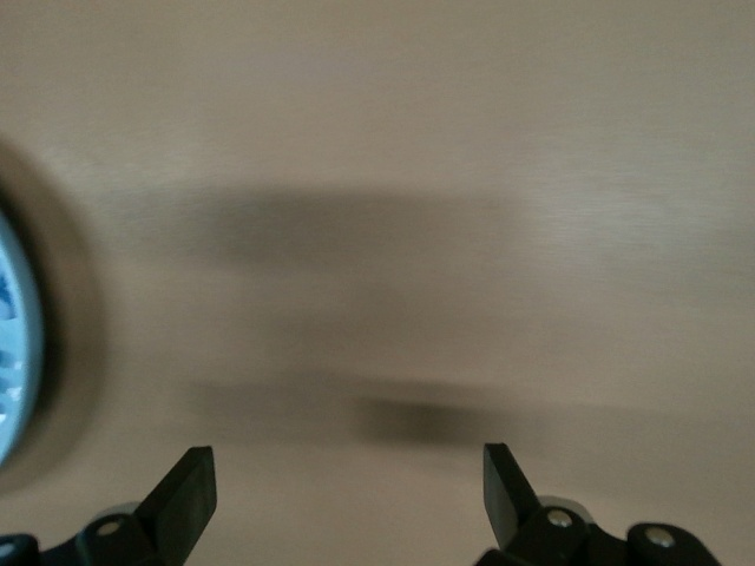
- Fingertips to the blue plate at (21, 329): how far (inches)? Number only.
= 6.0
